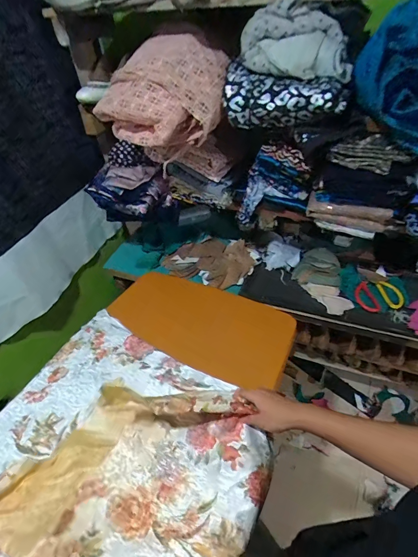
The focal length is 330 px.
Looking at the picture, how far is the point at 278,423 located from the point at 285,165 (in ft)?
1.946

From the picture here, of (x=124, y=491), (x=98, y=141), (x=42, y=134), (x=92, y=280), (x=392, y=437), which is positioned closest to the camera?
(x=392, y=437)

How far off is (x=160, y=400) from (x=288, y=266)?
0.637 m

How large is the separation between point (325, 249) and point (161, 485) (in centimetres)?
81.0

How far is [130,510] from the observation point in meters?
0.494

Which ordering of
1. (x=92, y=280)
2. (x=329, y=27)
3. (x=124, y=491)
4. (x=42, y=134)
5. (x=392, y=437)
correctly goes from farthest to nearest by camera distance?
1. (x=92, y=280)
2. (x=42, y=134)
3. (x=329, y=27)
4. (x=124, y=491)
5. (x=392, y=437)

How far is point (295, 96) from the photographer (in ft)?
2.154

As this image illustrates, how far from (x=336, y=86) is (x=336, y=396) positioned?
3.882ft

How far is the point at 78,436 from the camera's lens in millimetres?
580

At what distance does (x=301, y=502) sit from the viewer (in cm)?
112.0

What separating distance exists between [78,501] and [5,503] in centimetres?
11.7

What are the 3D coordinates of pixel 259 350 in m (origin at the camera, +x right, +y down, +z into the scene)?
(0.112, 0.160, 0.720)

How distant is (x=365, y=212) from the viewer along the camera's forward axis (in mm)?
768

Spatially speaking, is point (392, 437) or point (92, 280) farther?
point (92, 280)

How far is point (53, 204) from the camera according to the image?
39.63 inches

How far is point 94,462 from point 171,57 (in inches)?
32.71

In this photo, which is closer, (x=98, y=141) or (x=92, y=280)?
(x=98, y=141)

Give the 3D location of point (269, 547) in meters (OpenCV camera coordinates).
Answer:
(0.187, 0.832, 1.008)

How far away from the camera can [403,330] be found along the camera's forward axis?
2.840 ft

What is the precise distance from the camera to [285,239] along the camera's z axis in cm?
118.5

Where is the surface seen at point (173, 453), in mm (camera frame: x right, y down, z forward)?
(-60, 297, 553)

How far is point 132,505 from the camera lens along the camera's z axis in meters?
0.502
